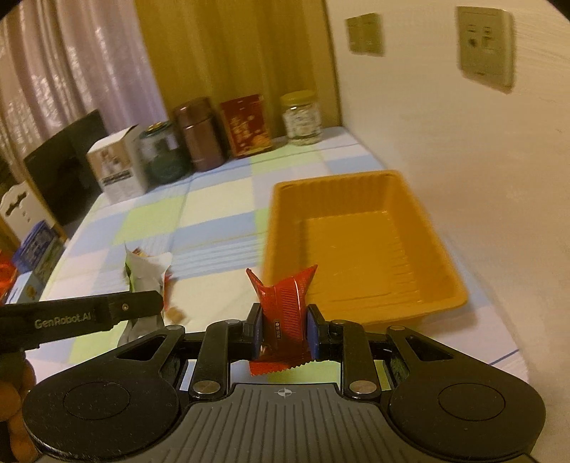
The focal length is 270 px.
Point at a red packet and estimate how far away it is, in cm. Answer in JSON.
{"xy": [284, 346], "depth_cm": 12.6}
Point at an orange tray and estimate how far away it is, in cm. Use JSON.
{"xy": [384, 266], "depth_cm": 35.5}
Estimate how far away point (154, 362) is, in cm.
6.4
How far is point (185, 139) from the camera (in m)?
0.657
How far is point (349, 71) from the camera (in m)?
0.569
